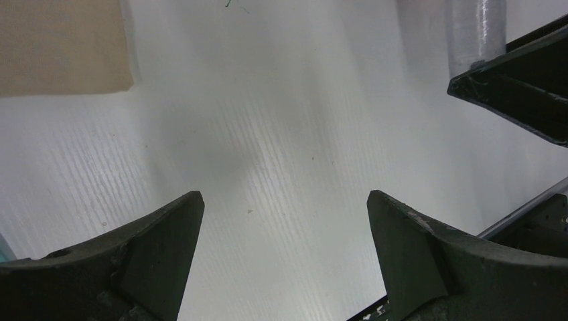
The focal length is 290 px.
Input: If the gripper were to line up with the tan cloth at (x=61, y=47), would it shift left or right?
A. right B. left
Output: B.
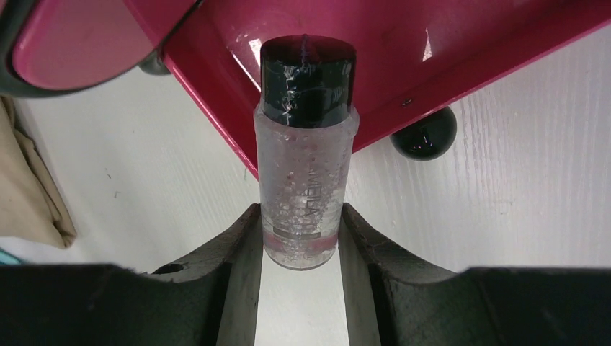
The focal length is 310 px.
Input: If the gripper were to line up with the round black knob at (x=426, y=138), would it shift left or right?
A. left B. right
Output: B.
